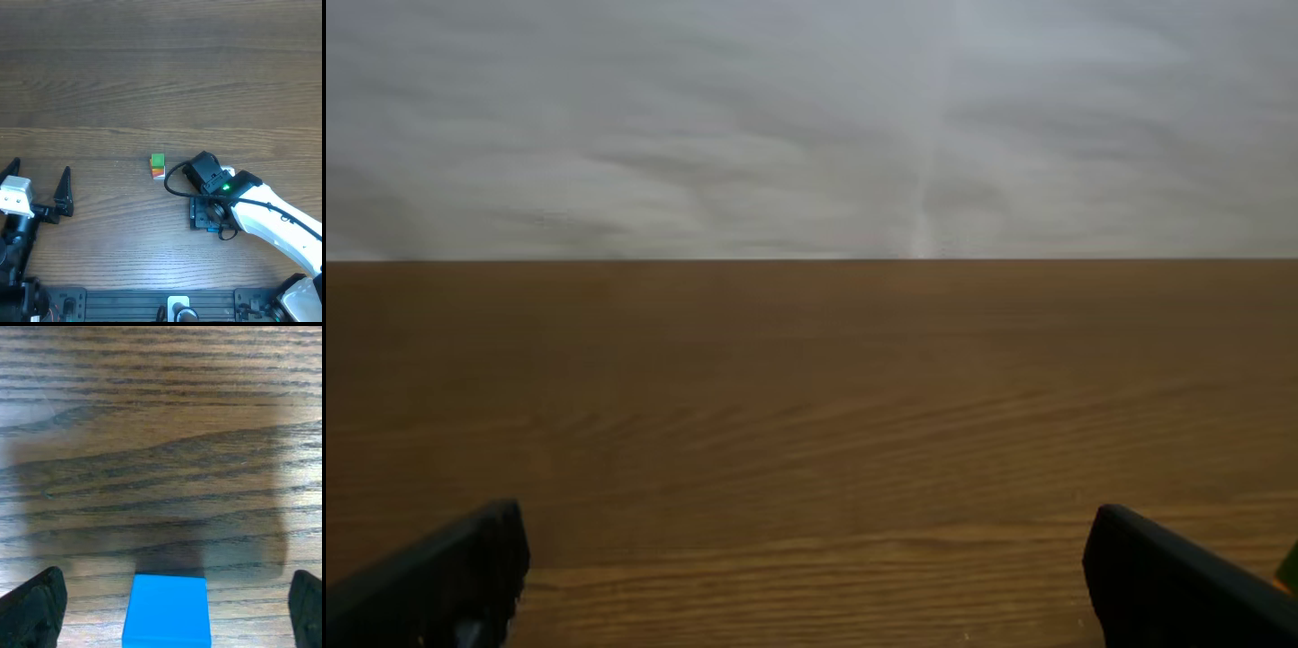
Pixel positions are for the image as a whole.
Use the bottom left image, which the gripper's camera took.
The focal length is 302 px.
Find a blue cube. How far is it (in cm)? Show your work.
Location: (167, 619)
Opposite edges: (126, 615), (209, 615)
Apparent size = 209 - 126 = 83 px
Actual size ~ 2.6 cm
Distance = focal length * actual size / apparent size = 302 * 2.6 / 83 = 9.5 cm
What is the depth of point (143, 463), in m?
0.09
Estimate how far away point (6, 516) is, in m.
0.10
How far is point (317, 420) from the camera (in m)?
0.08
